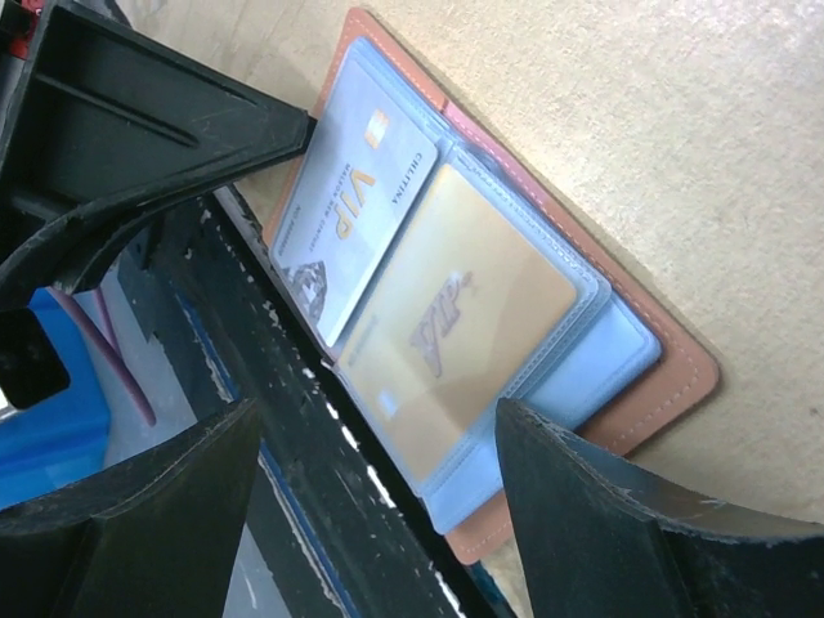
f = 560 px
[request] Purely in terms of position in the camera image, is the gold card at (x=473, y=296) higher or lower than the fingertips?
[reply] higher
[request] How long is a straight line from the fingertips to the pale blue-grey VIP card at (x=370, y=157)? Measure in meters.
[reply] 0.082 m
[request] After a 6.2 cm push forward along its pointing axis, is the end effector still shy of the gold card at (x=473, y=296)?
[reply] no
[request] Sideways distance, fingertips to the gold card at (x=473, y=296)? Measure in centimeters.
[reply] right by 2.7 cm
